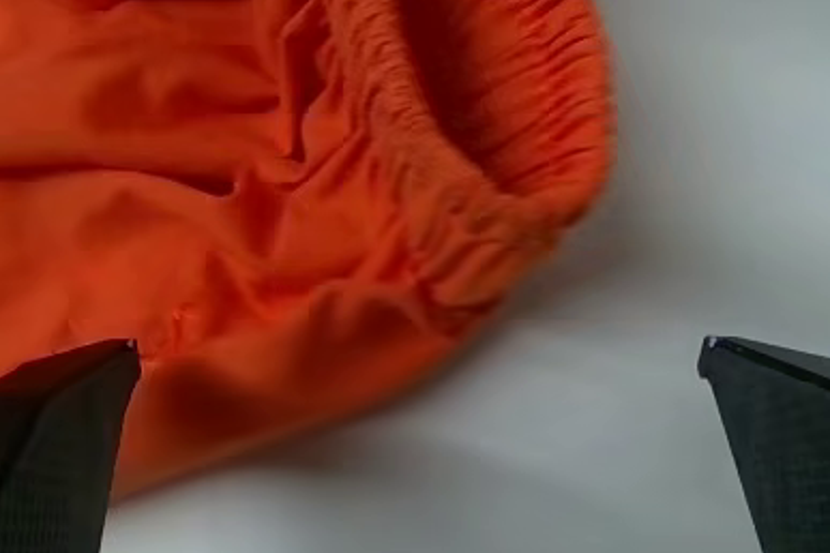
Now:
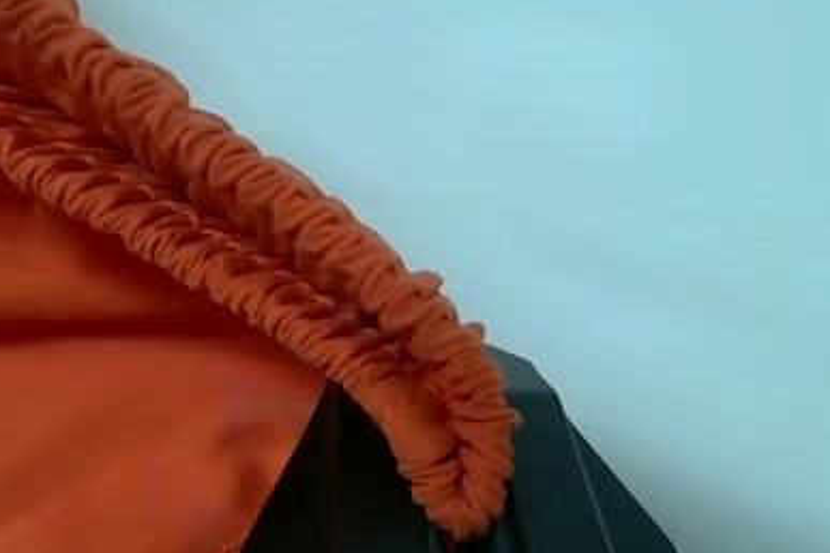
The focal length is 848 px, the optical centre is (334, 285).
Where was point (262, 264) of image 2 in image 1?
moved
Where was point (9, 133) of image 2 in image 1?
moved
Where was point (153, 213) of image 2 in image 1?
moved
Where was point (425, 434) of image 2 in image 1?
moved
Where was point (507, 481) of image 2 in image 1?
on the gripper
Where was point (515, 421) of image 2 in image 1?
on the gripper
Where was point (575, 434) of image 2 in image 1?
on the gripper
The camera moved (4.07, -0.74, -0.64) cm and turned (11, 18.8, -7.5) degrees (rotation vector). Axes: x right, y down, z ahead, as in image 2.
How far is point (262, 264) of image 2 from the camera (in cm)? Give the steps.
Same point in image 1: it moved, so can't triangulate
Depth ≈ 7.0 cm
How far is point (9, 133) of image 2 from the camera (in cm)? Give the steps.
Same point in image 1: it moved, so can't triangulate
Depth ≈ 7.2 cm
